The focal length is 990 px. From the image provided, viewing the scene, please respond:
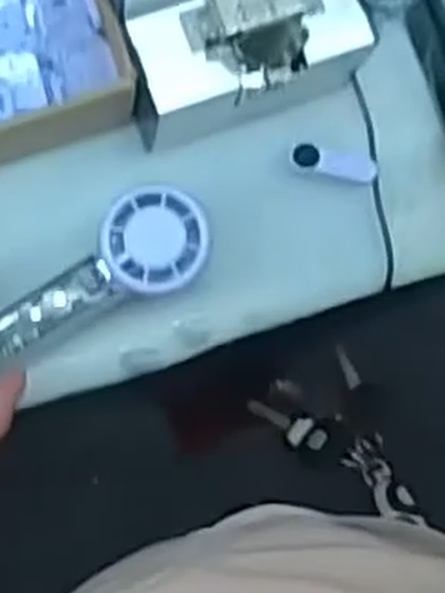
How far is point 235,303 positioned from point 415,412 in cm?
21.6

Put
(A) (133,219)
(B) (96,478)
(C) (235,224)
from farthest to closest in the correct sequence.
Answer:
1. (B) (96,478)
2. (C) (235,224)
3. (A) (133,219)

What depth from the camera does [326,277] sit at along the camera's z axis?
1.916ft

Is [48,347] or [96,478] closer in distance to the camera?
[48,347]

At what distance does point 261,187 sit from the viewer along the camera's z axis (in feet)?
1.892

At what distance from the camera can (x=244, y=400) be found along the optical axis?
2.393 feet

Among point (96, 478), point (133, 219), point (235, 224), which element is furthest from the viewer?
point (96, 478)

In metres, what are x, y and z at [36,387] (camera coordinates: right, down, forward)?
(-0.099, 0.048, 0.525)

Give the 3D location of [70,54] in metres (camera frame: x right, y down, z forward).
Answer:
(-0.085, -0.135, 0.542)

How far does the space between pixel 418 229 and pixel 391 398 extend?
0.603 feet

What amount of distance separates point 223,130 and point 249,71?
64 millimetres

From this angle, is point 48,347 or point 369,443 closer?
point 48,347

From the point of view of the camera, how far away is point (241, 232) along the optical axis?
57.7cm

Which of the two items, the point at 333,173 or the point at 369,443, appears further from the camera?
the point at 369,443

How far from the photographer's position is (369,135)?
23.25 inches

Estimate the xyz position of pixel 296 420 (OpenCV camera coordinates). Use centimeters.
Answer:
(5.0, 8.4, 68.5)

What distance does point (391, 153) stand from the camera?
592 millimetres

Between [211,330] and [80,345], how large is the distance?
0.259 feet

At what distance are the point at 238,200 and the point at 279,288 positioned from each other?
0.056 meters

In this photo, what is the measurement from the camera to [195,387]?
744 millimetres

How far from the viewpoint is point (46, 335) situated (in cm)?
52.3

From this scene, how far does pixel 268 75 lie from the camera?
1.696 ft

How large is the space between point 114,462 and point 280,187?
21.4 cm
